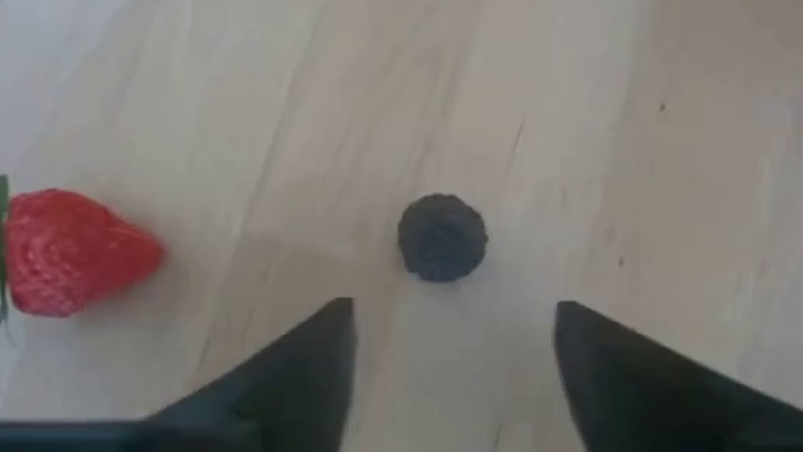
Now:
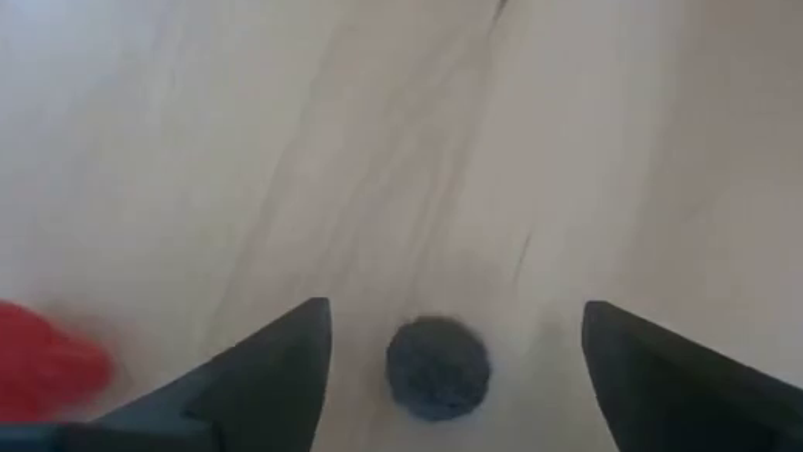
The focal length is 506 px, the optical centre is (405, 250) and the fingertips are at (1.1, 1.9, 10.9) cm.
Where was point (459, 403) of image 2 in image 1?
[460, 268]
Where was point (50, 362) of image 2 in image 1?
[116, 237]
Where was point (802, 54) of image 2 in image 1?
out of view
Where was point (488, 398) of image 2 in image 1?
[485, 264]
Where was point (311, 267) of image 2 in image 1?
[328, 161]
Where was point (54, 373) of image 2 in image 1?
[120, 247]
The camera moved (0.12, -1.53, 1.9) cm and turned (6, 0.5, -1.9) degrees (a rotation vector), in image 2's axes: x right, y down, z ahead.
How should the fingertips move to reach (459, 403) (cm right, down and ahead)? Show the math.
Match in image 1: (460, 268)
Lens distortion: small
Without the rotation = (460, 268) rotated by (-6, -0.5, 1.9) degrees = (455, 323)
Parallax in y = 323 − 403 = -80 px
Pixels from centre = 323 − 250 = 73 px
Depth = (focal length × move down − pixels from centre × move ahead) ÷ parallax = (506 × (-1.53) − 73 × 1.9) ÷ (-80) = (-774.18 − 138.7) ÷ (-80) = -912.88 ÷ (-80) = 11.4 cm
Right of the camera = (x − centre x) × depth ÷ focal length = (459 − 405) × 11.4 ÷ 506 = 1.2 cm
Down from the camera = (y − centre y) × depth ÷ focal length = (403 − 250) × 11.4 ÷ 506 = 3.4 cm
From the fingertips = (right, down, depth) − fingertips = (1.2, 3.4, 11.4) − (1.1, 1.9, 10.9) = (0.1, 1.5, 0.5) cm
If I closed now, would that point be between the fingertips? maybe
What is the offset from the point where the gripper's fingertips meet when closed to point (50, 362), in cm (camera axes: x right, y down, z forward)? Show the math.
Match in image 1: (116, 237)
Lens distortion: small
Without the rotation = (116, 237) rotated by (-6, -0.5, 1.9) degrees = (109, 280)
Parallax in y = 280 − 362 = -82 px
Pixels from centre = 280 − 250 = 30 px
Depth = (focal length × move down − pixels from centre × move ahead) ÷ parallax = (506 × (-1.53) − 30 × 1.9) ÷ (-82) = (-774.18 − 57) ÷ (-82) = -831.18 ÷ (-82) = 10.1 cm
Right of the camera = (x − centre x) × depth ÷ focal length = (50 − 405) × 10.1 ÷ 506 = -7.1 cm
Down from the camera = (y − centre y) × depth ÷ focal length = (362 − 250) × 10.1 ÷ 506 = 2.2 cm
From the fingertips = (right, down, depth) − fingertips = (-7.1, 2.2, 10.1) − (1.1, 1.9, 10.9) = (-8.2, 0.3, -0.8) cm
If I closed now, would that point be between the fingertips? no
